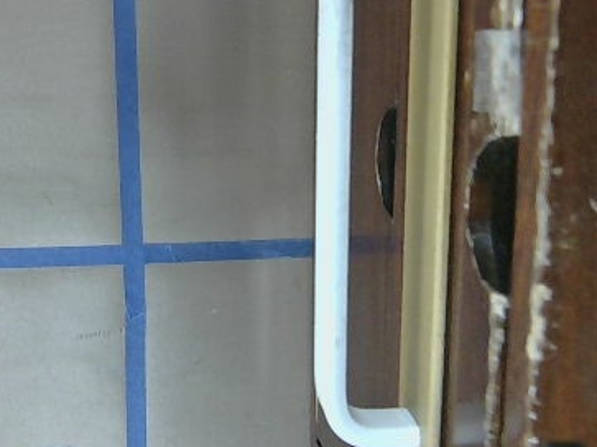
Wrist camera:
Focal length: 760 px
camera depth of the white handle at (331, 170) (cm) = 21.7
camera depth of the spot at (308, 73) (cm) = 36.7
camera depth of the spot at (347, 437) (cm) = 23.3
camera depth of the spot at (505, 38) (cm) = 17.6
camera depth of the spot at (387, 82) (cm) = 25.0
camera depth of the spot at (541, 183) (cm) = 17.0
